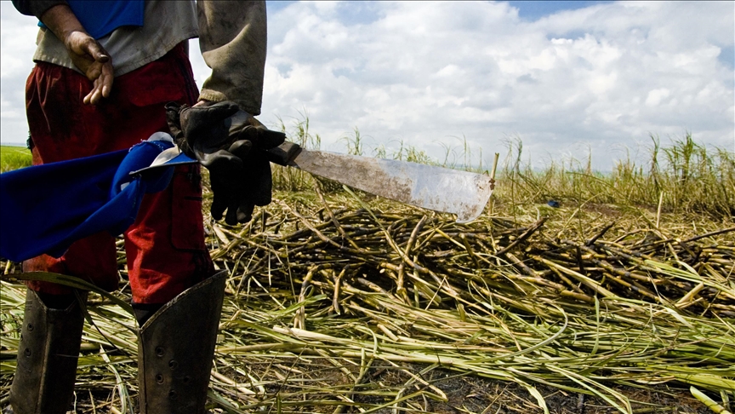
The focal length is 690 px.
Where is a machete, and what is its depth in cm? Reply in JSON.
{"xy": [381, 177], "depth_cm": 112.6}
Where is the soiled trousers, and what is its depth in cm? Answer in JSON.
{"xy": [110, 130], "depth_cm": 135.2}
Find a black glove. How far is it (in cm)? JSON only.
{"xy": [227, 154], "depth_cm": 107.5}
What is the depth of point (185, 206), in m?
1.258
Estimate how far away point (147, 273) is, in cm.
123.4
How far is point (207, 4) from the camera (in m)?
1.219
